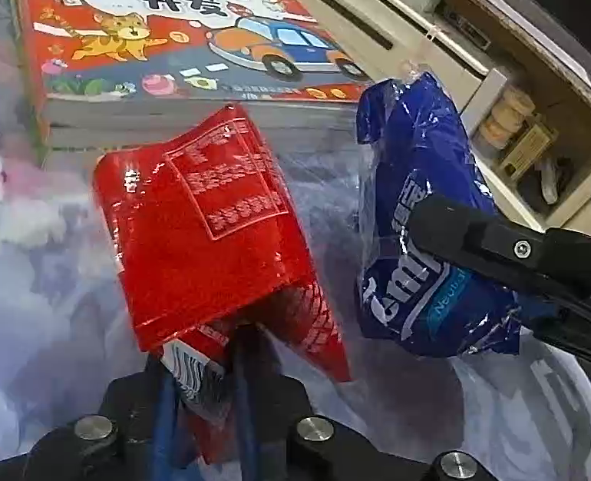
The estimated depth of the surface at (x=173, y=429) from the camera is 3.4 inches.
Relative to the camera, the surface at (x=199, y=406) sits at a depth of 4.1 inches.
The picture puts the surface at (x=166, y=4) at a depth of 7.4 inches.
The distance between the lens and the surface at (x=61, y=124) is 5.2 inches.
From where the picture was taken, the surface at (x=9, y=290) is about 4.6 inches away.
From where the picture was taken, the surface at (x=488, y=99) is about 42.3 inches away.
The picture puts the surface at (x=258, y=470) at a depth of 2.9 inches.
